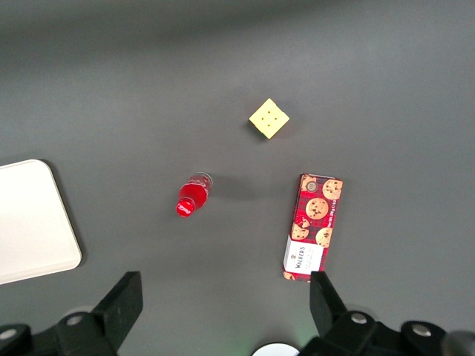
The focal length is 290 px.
Measured against the claw, the bottle lies left.
In the gripper's forward direction, the gap from the tips to the bottle measures 13.5 inches.
